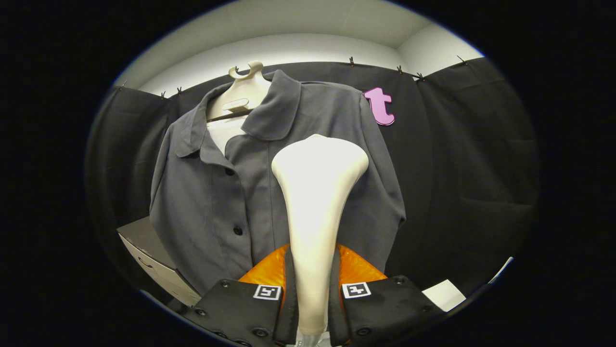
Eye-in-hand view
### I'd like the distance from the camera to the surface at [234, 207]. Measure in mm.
about 188 mm

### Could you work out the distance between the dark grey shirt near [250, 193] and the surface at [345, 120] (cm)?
about 16.4 cm

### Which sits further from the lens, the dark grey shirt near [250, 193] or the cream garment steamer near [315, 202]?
the dark grey shirt

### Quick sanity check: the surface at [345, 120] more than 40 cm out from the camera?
no

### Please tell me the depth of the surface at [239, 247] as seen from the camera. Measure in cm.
about 17.9 cm

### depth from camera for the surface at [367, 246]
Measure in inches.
about 6.7 in

